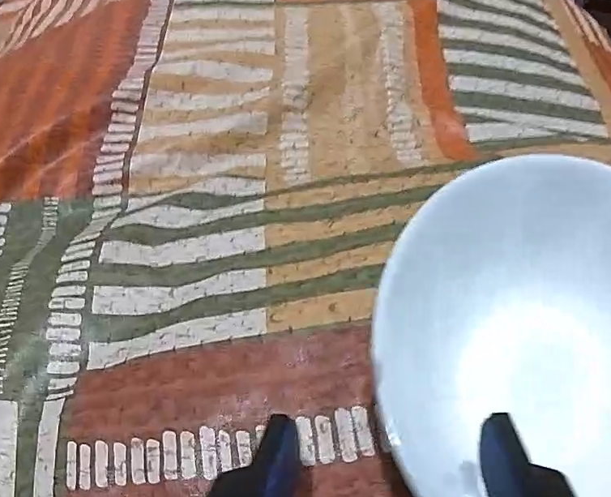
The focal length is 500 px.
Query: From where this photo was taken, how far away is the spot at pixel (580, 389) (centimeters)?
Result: 15.5
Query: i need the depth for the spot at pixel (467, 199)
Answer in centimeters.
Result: 15.7
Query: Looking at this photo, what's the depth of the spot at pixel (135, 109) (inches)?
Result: 10.8
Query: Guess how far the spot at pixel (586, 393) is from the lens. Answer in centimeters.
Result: 15.4
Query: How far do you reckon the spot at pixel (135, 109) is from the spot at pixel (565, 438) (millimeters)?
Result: 272
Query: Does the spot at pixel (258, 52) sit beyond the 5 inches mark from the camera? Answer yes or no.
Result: yes
